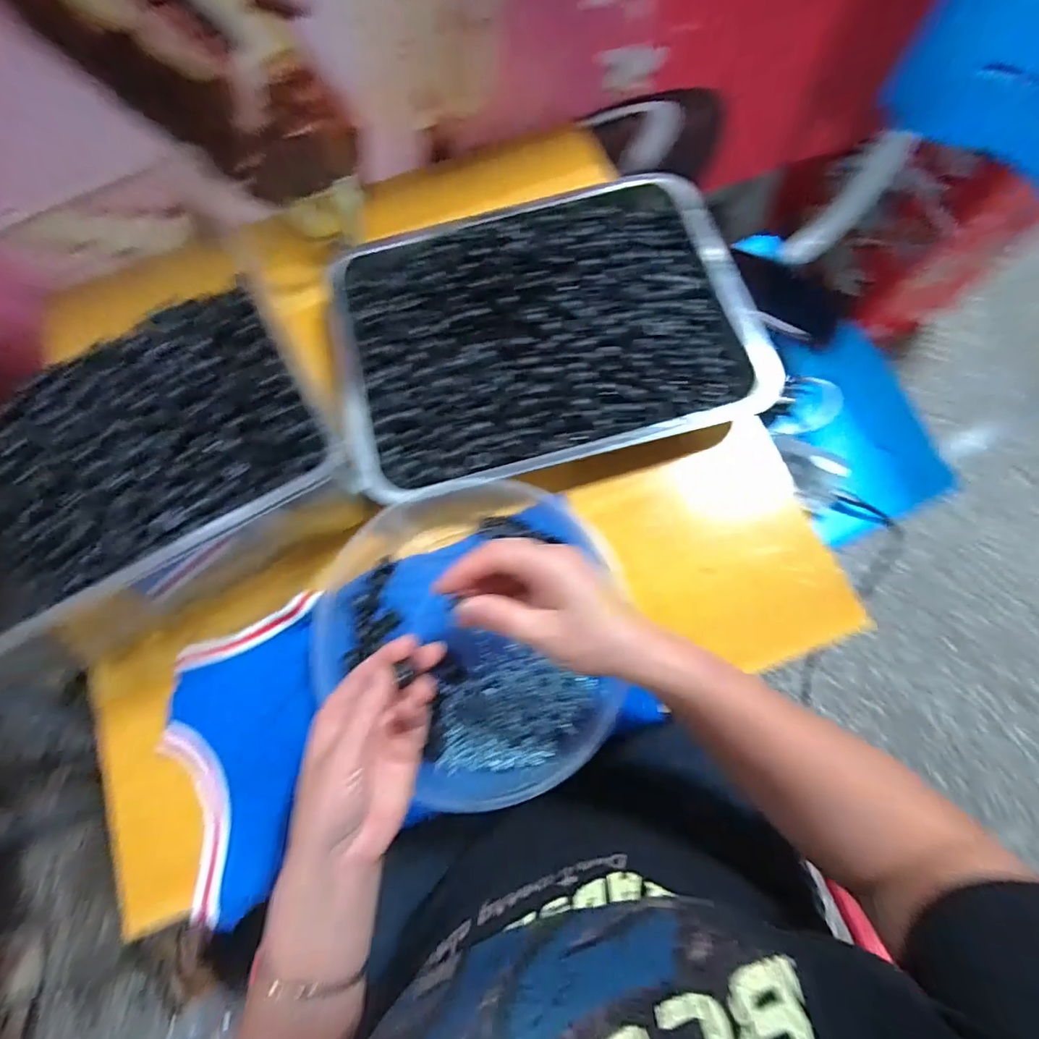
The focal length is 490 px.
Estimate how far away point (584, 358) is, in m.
0.412
